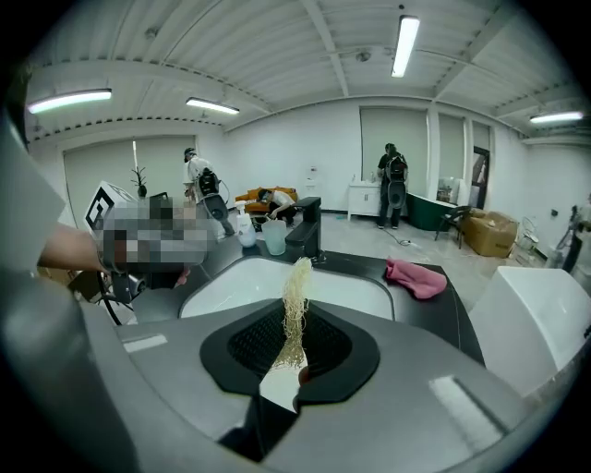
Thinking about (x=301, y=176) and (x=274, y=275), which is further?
(x=301, y=176)

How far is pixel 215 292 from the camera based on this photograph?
0.313 m

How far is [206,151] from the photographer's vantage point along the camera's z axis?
3495 mm

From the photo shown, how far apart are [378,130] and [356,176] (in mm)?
1182

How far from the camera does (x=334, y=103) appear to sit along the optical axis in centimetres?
247.1

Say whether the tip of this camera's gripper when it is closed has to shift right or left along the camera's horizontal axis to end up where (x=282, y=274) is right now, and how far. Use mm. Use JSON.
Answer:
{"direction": "left", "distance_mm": 34}

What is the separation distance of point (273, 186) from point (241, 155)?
1.540 metres

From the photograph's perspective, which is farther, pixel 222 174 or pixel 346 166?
pixel 222 174

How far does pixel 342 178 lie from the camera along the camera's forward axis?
3.088 meters

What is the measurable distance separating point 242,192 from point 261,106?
2.636 m

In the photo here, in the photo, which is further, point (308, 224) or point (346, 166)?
point (346, 166)

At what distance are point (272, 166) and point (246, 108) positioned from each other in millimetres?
1782

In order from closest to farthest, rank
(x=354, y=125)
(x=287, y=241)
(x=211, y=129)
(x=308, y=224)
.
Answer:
(x=287, y=241), (x=308, y=224), (x=354, y=125), (x=211, y=129)

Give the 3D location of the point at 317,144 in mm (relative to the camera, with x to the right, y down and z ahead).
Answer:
(497, -2095, 3011)

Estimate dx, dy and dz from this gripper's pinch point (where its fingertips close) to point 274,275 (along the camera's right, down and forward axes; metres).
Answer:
(-0.054, 0.071, 0.276)

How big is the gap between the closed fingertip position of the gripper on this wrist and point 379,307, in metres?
0.253

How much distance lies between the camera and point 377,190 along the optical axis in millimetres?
2493

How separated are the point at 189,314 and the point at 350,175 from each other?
3457mm

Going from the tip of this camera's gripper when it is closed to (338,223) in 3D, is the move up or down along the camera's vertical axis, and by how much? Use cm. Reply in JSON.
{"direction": "up", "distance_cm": 24.0}

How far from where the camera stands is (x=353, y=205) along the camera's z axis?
9.196ft

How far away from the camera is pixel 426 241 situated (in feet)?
5.975

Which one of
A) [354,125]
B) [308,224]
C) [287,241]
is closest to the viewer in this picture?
[287,241]

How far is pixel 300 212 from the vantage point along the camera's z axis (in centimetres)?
366.2

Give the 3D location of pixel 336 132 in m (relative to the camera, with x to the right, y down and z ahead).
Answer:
(0.916, -2.273, 2.735)

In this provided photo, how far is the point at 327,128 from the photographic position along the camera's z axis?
2.779 meters

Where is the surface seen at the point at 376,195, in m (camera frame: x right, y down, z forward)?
(1.598, -0.735, 2.531)

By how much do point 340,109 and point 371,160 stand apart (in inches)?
54.14
